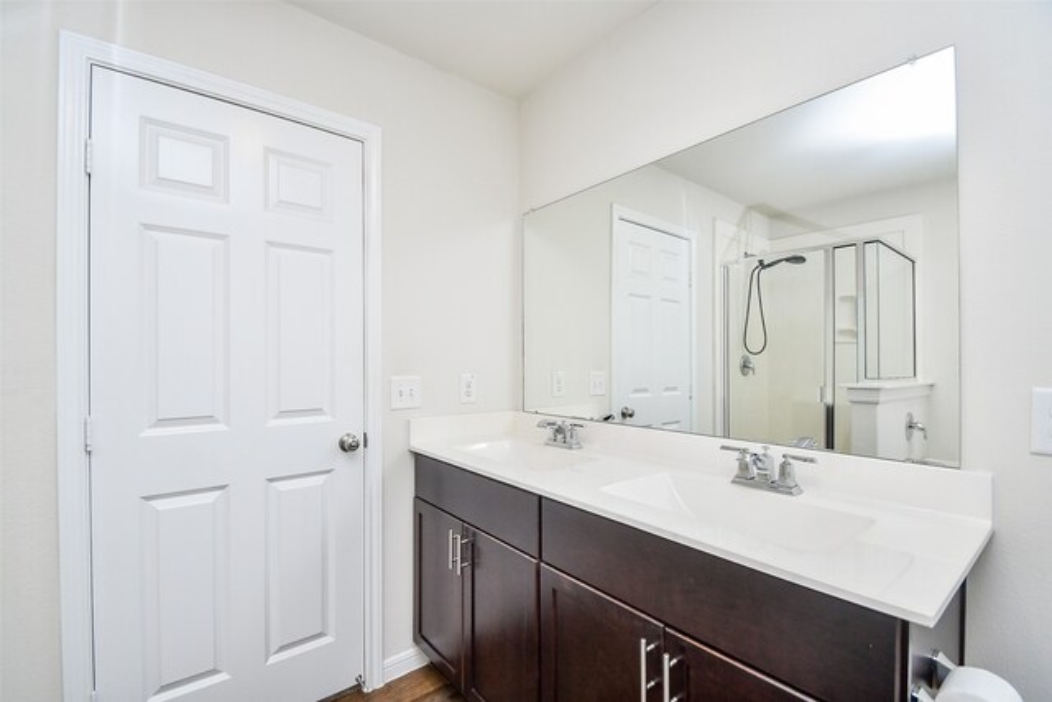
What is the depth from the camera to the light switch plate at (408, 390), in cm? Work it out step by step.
Edges: (406, 375), (406, 409)
True span across the line of sight: about 13.5 cm
Apparent span = 409 - 375 = 34 px
Focal length: about 470 px
Depth = focal length * true span / apparent span = 470 * 13.5 / 34 = 186.6 cm
